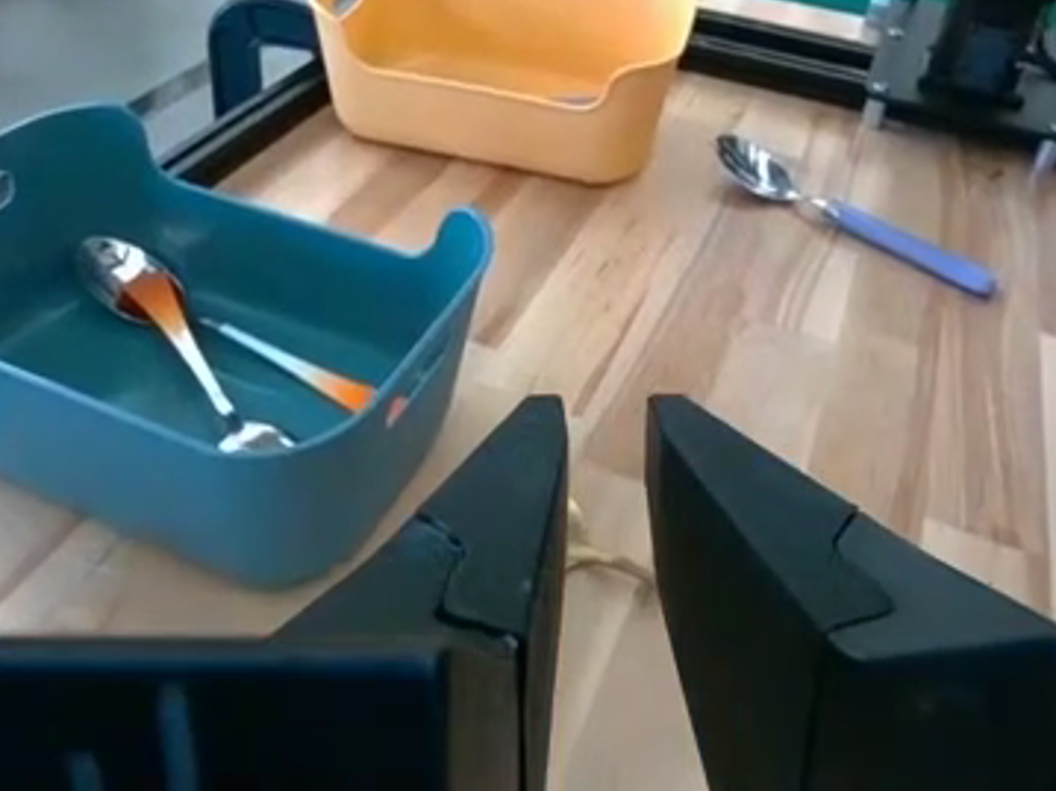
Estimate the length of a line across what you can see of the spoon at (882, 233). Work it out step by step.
Physical size ≈ 16.4 cm
Edge pixels: (718, 151), (997, 291)
Size in pixels = √((997 − 718)² + (291 − 151)²) = 312 px
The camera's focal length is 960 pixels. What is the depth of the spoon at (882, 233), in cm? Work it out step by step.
Distance = focal length × physical size ÷ size in pixels = 960 × 16.4 ÷ 312 = 50.5 cm
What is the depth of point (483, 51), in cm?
62.6
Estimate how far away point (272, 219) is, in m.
0.38
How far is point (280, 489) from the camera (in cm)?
25.9
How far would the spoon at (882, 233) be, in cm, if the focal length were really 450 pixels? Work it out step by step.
Distance = focal length × physical size ÷ size in pixels = 450 × 16.4 ÷ 312 = 23.7 cm
